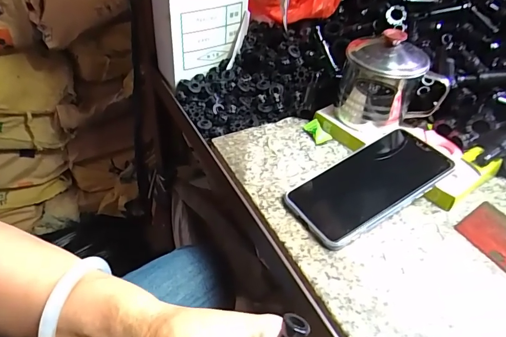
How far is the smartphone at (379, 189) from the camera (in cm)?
37.1
